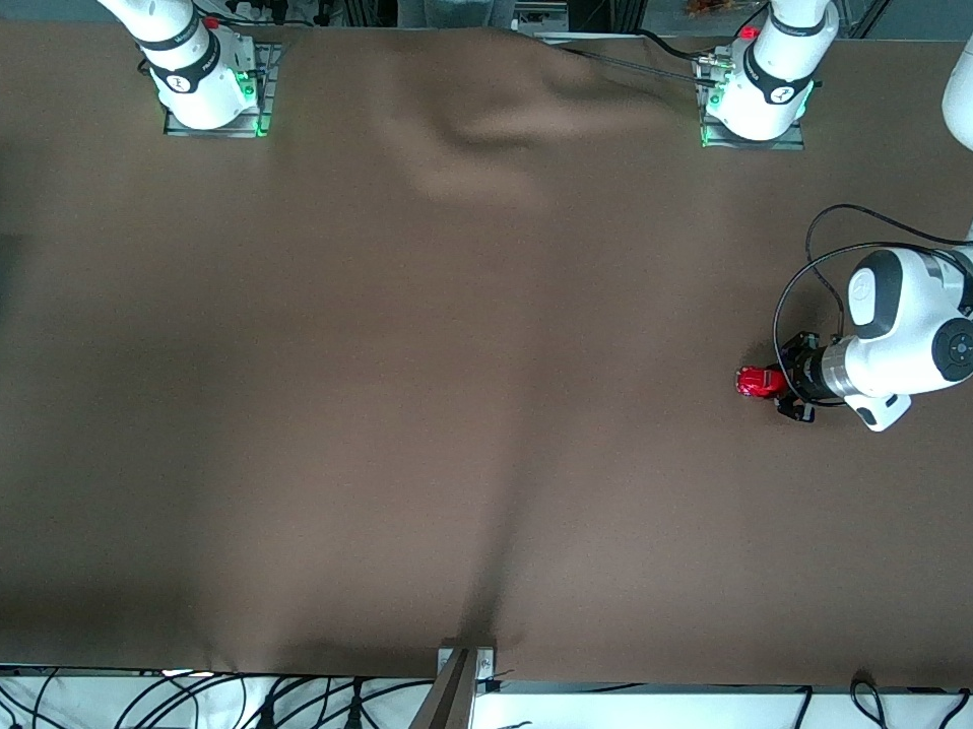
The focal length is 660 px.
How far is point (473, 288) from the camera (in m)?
1.148
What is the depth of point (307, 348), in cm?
111.6
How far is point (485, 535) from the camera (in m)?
1.020
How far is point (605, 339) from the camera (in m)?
1.120
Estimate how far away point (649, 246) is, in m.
1.179
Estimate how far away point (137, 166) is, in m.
1.226
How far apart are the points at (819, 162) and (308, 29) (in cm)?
102.1
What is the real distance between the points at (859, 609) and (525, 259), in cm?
75.4
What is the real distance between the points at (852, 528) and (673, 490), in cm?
27.6
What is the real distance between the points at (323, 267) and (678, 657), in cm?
84.5
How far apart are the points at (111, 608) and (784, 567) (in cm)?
100.9
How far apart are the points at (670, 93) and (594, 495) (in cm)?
78.8
